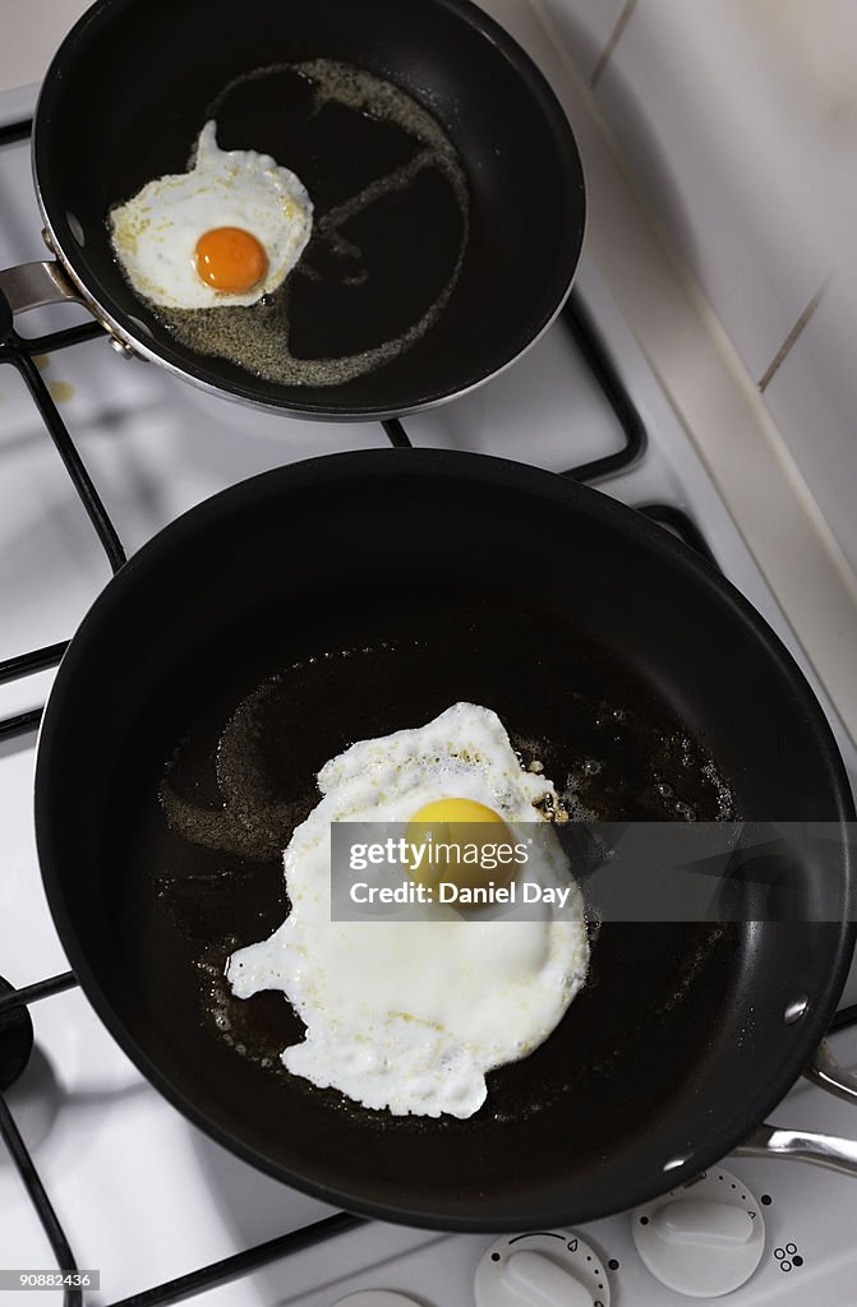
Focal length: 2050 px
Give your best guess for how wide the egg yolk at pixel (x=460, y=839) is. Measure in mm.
That'd be about 40 millimeters.
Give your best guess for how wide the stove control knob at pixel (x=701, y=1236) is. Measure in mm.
That'd be about 41 millimeters.
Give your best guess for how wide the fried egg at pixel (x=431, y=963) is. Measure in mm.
That'd be about 117 millimeters.
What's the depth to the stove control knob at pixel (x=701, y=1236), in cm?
Around 65.5 centimeters.
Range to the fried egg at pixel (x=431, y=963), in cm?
Estimated at 68.6 centimeters.
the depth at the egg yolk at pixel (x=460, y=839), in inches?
The egg yolk at pixel (x=460, y=839) sits about 27.7 inches away.
